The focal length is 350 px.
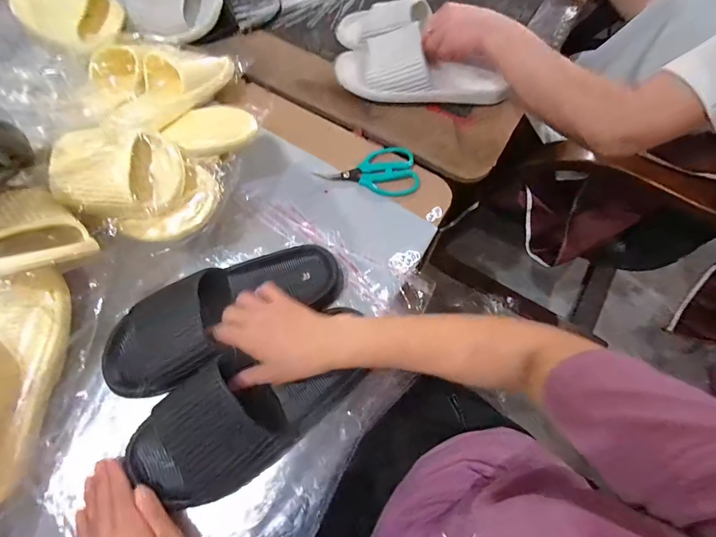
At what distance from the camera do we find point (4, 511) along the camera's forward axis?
1.052 ft

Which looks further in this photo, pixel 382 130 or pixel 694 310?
pixel 694 310

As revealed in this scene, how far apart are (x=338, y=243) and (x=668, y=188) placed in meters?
0.577

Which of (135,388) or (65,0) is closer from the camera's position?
(135,388)

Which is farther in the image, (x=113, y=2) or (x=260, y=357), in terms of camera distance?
(x=113, y=2)

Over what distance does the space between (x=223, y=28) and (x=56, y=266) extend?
0.508 m

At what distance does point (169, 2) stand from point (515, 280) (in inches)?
46.14

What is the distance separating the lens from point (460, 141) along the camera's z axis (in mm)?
556

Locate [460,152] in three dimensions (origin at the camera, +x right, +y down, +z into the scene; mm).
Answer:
(161, -184, 548)

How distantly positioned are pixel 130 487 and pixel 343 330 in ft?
0.835

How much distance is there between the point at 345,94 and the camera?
576 mm

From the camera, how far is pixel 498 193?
3.300 feet

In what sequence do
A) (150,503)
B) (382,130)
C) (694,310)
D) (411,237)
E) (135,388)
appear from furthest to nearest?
(694,310), (382,130), (411,237), (135,388), (150,503)

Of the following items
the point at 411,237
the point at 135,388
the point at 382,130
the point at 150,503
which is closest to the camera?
the point at 150,503

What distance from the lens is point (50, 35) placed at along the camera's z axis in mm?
625

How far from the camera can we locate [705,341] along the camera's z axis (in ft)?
2.699

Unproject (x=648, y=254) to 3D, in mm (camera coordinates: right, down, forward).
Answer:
(652, -32, 796)

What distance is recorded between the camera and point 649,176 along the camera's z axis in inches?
23.86

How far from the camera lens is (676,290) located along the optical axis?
1.110 meters

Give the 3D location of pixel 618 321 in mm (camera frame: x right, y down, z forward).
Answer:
(954, 195, 1300)

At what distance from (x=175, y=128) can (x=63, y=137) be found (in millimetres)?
117

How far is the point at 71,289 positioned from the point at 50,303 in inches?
0.89

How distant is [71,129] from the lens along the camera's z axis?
15.90 inches
